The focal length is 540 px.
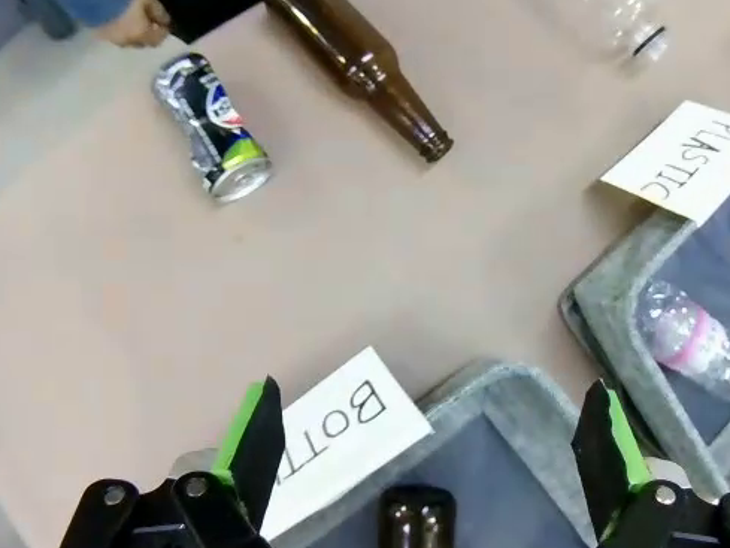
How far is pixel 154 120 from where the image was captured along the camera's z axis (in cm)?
42.1

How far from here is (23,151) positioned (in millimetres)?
1354

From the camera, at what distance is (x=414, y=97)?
0.390 meters

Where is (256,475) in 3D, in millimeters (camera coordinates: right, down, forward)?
(-26, 48, 121)

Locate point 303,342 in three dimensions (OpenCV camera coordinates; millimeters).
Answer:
(-46, 51, 401)

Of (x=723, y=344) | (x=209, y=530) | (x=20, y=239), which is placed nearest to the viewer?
(x=209, y=530)

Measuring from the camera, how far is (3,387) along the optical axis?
1.279ft

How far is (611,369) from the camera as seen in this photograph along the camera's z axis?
0.384m

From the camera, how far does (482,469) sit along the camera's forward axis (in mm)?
387

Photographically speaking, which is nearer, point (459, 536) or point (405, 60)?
point (459, 536)

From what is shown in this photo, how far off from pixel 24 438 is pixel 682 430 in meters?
0.510

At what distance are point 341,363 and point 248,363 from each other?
0.229ft

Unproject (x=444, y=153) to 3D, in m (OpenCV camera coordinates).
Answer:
(0.058, -0.090, 0.393)

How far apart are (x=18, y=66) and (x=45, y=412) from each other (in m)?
1.523

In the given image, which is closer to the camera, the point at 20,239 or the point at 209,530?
the point at 209,530

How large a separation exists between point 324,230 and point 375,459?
0.181 metres

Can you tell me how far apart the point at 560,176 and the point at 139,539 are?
41.2cm

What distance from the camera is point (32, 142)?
4.455ft

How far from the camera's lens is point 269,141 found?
1.380 feet

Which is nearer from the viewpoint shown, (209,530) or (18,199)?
(209,530)

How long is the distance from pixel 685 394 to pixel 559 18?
35.8 centimetres

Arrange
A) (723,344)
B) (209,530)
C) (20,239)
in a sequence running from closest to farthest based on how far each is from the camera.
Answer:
(209,530) < (723,344) < (20,239)

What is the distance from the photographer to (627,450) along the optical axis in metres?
0.105
